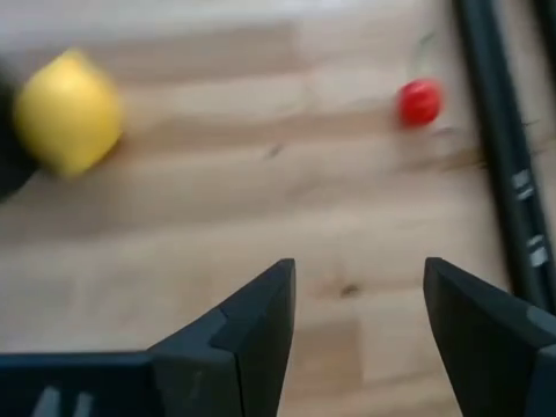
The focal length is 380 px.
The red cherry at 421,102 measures 2.6 cm across.
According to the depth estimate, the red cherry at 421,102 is 21.3 cm from the camera.
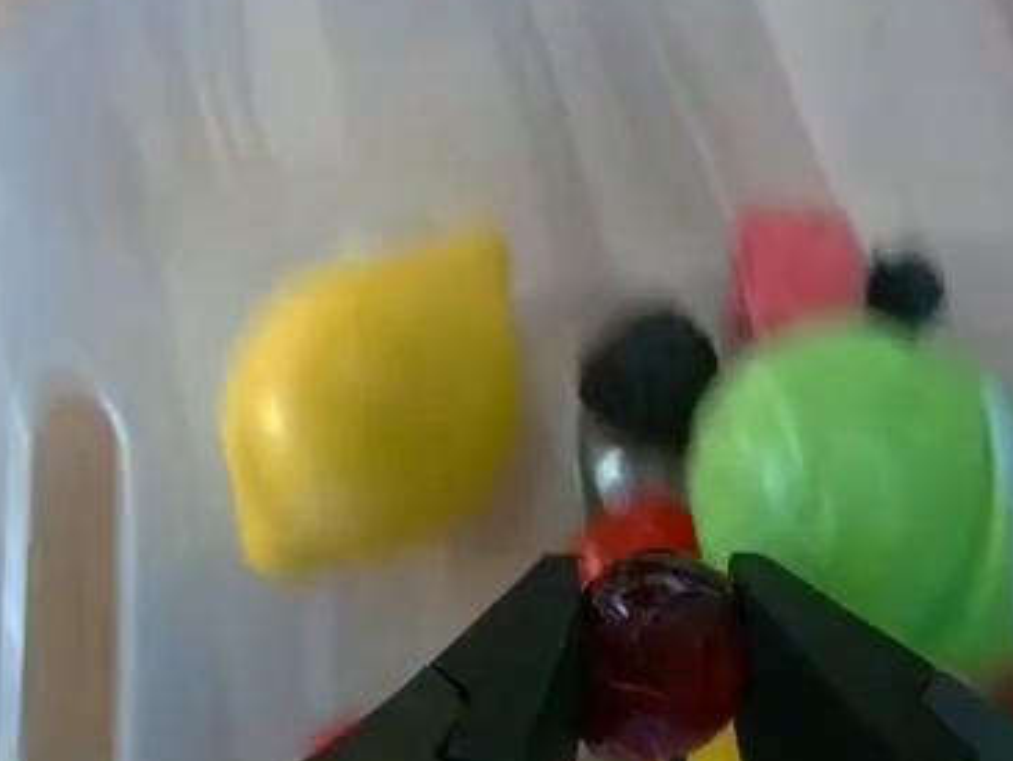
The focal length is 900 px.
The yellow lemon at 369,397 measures 4.4 cm across.
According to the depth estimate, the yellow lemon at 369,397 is 12.4 cm from the camera.
